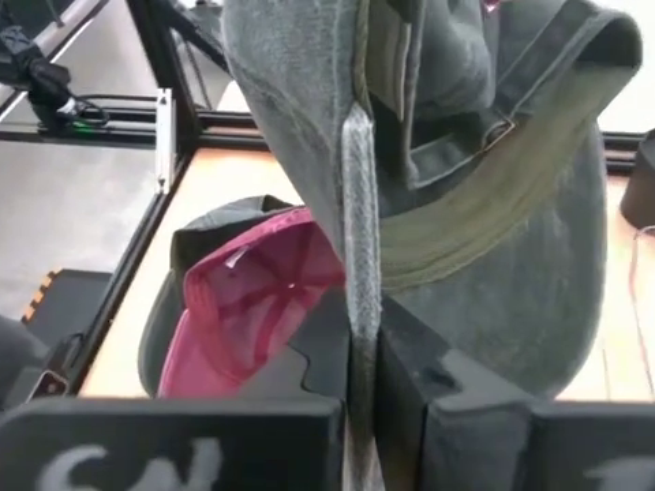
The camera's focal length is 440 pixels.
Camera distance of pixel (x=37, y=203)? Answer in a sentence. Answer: Measured from the camera, pixel (x=37, y=203) is 188.7 cm away.
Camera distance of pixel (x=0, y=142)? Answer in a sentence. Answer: Measured from the camera, pixel (x=0, y=142) is 217.0 cm away.
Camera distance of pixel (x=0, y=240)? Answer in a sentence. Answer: Measured from the camera, pixel (x=0, y=240) is 176.5 cm away.
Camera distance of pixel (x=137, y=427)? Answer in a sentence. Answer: Measured from the camera, pixel (x=137, y=427) is 3.4 cm away.
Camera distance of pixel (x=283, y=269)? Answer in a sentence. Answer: Measured from the camera, pixel (x=283, y=269) is 53.1 cm away.
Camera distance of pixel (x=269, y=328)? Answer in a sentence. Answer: Measured from the camera, pixel (x=269, y=328) is 48.7 cm away.
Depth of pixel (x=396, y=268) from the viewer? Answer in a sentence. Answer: The depth at pixel (x=396, y=268) is 14.6 cm.
